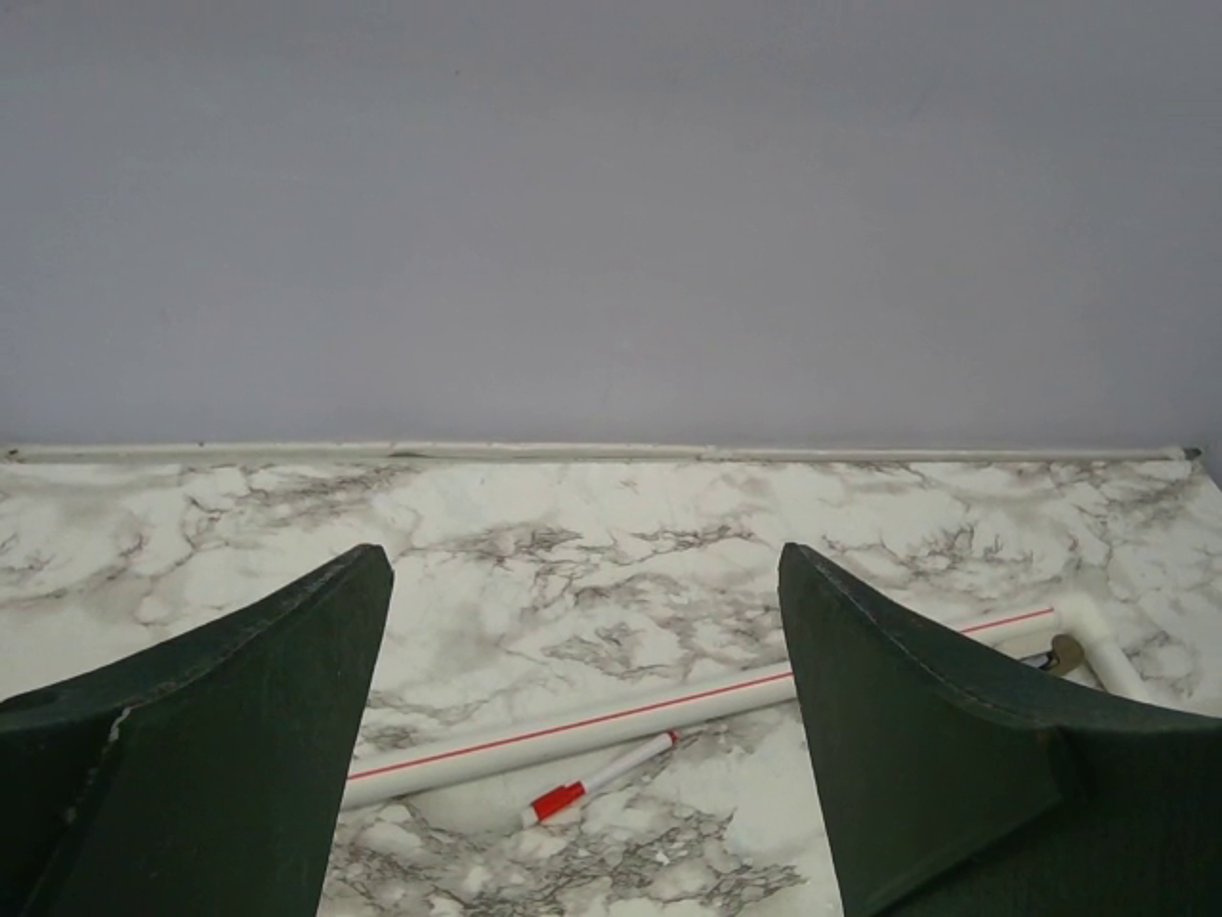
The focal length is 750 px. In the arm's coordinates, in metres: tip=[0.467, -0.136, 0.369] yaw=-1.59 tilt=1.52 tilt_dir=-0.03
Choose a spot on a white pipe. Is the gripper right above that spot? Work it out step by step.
White pipe: at (447, 763)
Where the gripper would land: (485, 870)
Error right in the picture ~ -0.030 m
Error up in the picture ~ 0.057 m
Picture right, in the arm's axes = (cos(yaw), sin(yaw)) = (cos(-1.59), sin(-1.59)) = (-0.019, -1.000)
Picture up, in the arm's axes = (-sin(yaw), cos(yaw)) = (1.000, -0.019)
Move = error right * picture right + error up * picture up = -0.030 * (-0.019, -1.000) + 0.057 * (1.000, -0.019) = (0.058, 0.029) m
New position = tip + move = (0.467, -0.136) + (0.058, 0.029) = (0.525, -0.107) m
Distance to move = sqrt(0.058**2 + 0.029**2) = 0.065 m
Lined up (within 0.02 m)? 0.065 >= 0.02, so no
